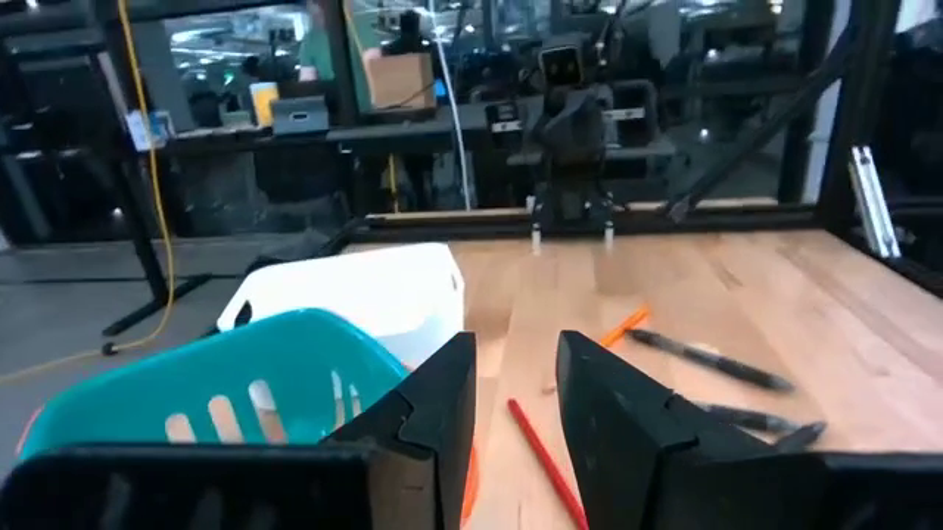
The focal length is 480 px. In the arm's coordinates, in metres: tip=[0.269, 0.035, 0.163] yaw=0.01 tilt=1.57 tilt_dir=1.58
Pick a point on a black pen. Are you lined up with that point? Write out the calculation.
Black pen: pixel (705, 358)
Going straight down, the gripper lands: below the picture
Offset right in the picture ~ 0.171 m
Offset up in the picture ~ 0.255 m
Picture right, in the arm's axes = (cos(yaw), sin(yaw)) = (cos(0.01), sin(0.01)) = (1.000, 0.010)
Picture up, in the arm's axes = (-sin(yaw), cos(yaw)) = (-0.010, 1.000)
Move = offset right * picture right + offset up * picture up = 0.171 * (1.000, 0.010) + 0.255 * (-0.010, 1.000) = (0.168, 0.257) m
New position = tip + move = (0.269, 0.035) + (0.168, 0.257) = (0.437, 0.292) m
Distance to move = sqrt(0.168**2 + 0.257**2) = 0.307 m
Lined up (within 0.02 m)? 0.307 >= 0.02, so no
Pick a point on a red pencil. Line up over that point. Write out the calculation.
Red pencil: pixel (548, 464)
Going straight down, the gripper lands: below the picture
Offset right in the picture ~ 0.025 m
Offset up in the picture ~ 0.151 m
Picture right, in the arm's axes = (cos(yaw), sin(yaw)) = (cos(0.01), sin(0.01)) = (1.000, 0.010)
Picture up, in the arm's axes = (-sin(yaw), cos(yaw)) = (-0.010, 1.000)
Move = offset right * picture right + offset up * picture up = 0.025 * (1.000, 0.010) + 0.151 * (-0.010, 1.000) = (0.023, 0.151) m
New position = tip + move = (0.269, 0.035) + (0.023, 0.151) = (0.292, 0.186) m
Distance to move = sqrt(0.023**2 + 0.151**2) = 0.153 m
Lined up already (within 0.02 m)? 0.153 >= 0.02, so no
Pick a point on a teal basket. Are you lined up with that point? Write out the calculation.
Teal basket: pixel (329, 370)
Going straight down, the gripper lands: below the picture
Offset right in the picture ~ -0.121 m
Offset up in the picture ~ 0.189 m
Picture right, in the arm's axes = (cos(yaw), sin(yaw)) = (cos(0.01), sin(0.01)) = (1.000, 0.010)
Picture up, in the arm's axes = (-sin(yaw), cos(yaw)) = (-0.010, 1.000)
Move = offset right * picture right + offset up * picture up = -0.121 * (1.000, 0.010) + 0.189 * (-0.010, 1.000) = (-0.123, 0.188) m
New position = tip + move = (0.269, 0.035) + (-0.123, 0.188) = (0.146, 0.223) m
Distance to move = sqrt((-0.123)**2 + 0.188**2) = 0.225 m
Lined up (within 0.02 m)? 0.225 >= 0.02, so no
